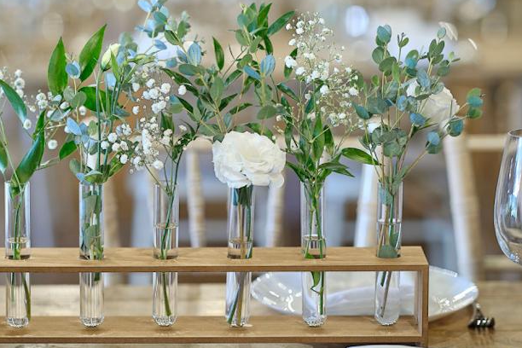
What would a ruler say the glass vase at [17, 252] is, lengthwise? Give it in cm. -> It's 15 cm long.
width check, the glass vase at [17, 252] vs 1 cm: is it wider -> Yes.
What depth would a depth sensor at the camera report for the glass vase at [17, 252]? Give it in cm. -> Roughly 156 cm.
